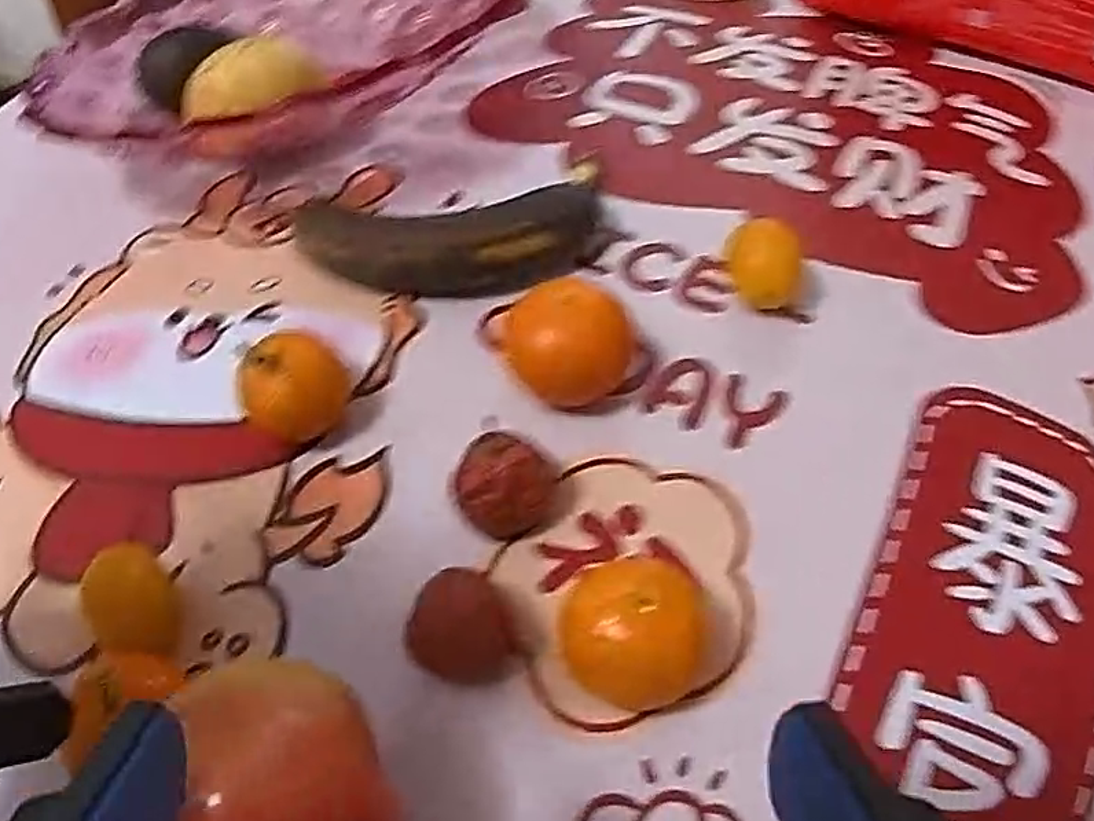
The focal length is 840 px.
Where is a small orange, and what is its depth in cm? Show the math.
Location: (630, 622)
Edge pixels: (609, 703), (657, 557)
Size in pixels = √((657 − 609)² + (703 − 557)²) = 154 px
True size ≈ 4.0 cm
Distance = focal length × true size ÷ size in pixels = 840 × 4.0 ÷ 154 = 21.8 cm
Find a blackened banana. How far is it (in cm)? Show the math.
Location: (492, 249)
Edge pixels: (313, 261), (599, 220)
Size in pixels = √((599 − 313)² + (261 − 220)²) = 289 px
True size ≈ 11.5 cm
Distance = focal length × true size ÷ size in pixels = 840 × 11.5 ÷ 289 = 33.4 cm
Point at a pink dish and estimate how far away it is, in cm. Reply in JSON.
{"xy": [386, 7], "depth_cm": 45.5}
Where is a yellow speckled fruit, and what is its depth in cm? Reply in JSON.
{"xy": [249, 74], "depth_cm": 34.8}
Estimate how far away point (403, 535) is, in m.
0.265
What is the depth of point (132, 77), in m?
0.428
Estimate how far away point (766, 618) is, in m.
0.236
